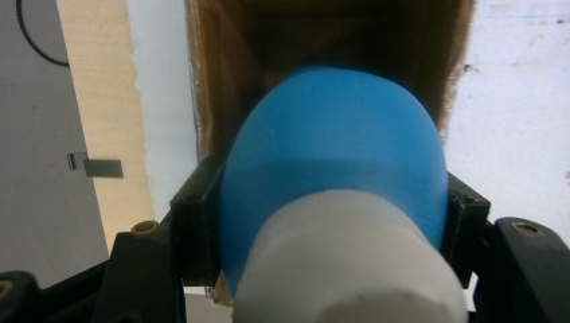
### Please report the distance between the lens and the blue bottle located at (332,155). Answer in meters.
The blue bottle located at (332,155) sits about 0.071 meters away.

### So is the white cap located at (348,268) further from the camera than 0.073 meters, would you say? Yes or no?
no

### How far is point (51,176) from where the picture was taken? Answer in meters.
Somewhere near 1.111 meters.

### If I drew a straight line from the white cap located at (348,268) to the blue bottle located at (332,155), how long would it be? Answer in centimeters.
Close to 3.0 centimeters.

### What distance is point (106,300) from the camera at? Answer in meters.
Maybe 0.053 meters.

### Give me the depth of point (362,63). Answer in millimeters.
Depth: 253 millimeters.

